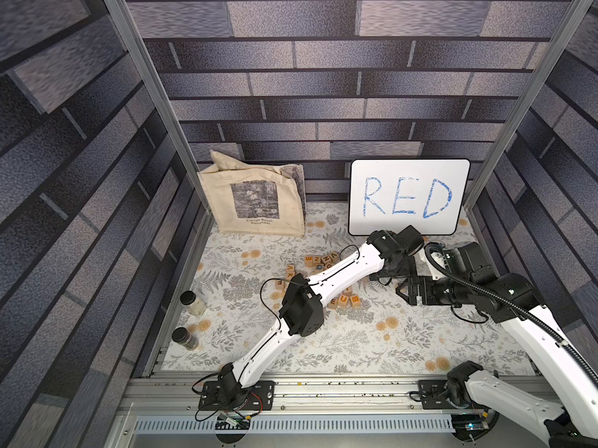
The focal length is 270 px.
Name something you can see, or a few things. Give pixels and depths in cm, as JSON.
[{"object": "beige canvas tote bag", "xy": [241, 196], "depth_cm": 100.8}]
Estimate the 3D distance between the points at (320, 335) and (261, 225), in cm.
49.3
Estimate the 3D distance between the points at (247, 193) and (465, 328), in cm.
87.4
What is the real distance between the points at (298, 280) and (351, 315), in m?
0.393
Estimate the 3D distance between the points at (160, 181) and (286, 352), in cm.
70.2
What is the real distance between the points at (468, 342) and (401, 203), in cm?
50.2
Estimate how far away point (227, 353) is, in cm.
83.0
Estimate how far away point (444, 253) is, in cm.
55.7
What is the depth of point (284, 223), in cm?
108.8
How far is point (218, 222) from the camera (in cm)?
109.5
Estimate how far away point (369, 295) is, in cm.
95.2
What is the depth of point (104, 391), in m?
0.688
